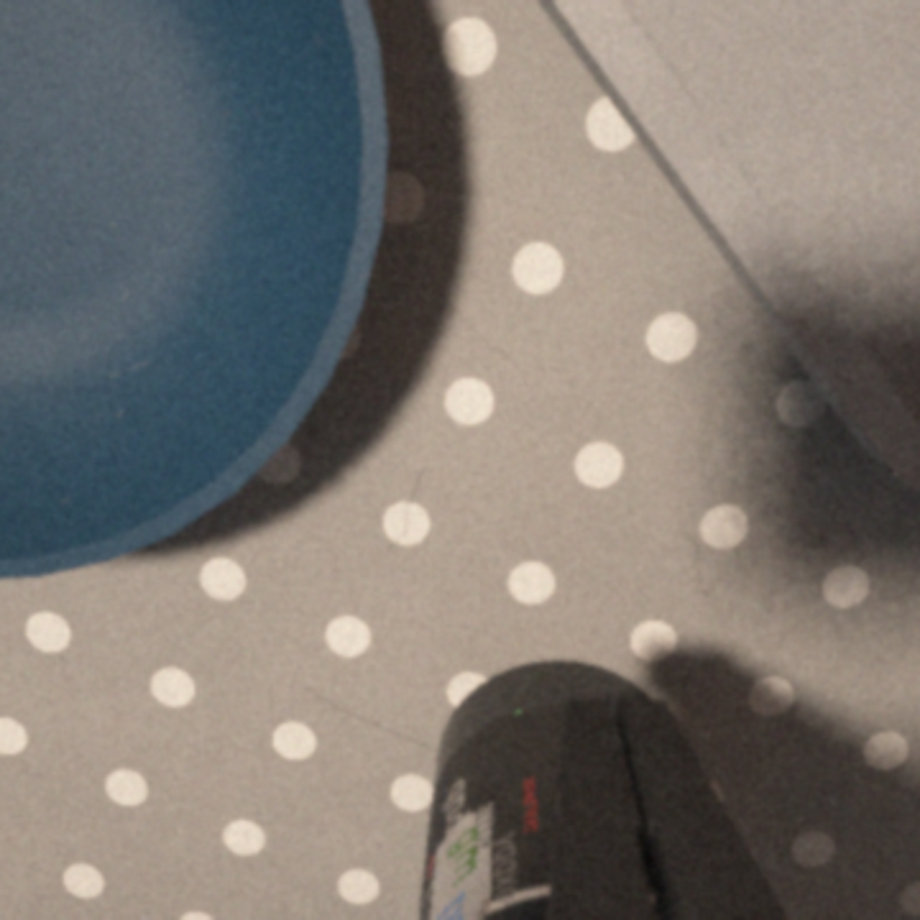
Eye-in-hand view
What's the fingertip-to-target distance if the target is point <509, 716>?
3.5 cm.
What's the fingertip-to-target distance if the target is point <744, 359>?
6.3 cm.
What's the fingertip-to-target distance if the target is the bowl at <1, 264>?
11.4 cm.
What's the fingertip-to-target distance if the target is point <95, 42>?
12.0 cm.
